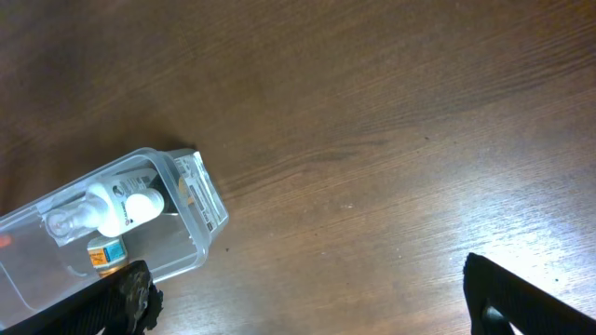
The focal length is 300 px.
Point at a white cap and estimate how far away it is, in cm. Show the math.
Pixel: (145, 203)
Edges: (139, 192), (150, 219)
Apparent size = sqrt((150 - 139)^2 + (219 - 192)^2) = 29 px
Real size ≈ 2.8 cm
Distance from the camera = focal length * real size / apparent size = 300 * 2.8 / 29 = 29.0 cm
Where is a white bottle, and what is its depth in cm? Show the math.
Pixel: (100, 212)
Edges: (51, 233), (152, 188)
Apparent size = sqrt((152 - 51)^2 + (233 - 188)^2) = 111 px
Real size ≈ 10.3 cm
Distance from the camera = focal length * real size / apparent size = 300 * 10.3 / 111 = 27.8 cm
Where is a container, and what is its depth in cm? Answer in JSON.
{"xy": [47, 270], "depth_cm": 47.6}
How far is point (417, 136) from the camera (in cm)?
34.3
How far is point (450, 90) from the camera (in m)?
0.328
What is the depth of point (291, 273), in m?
0.404
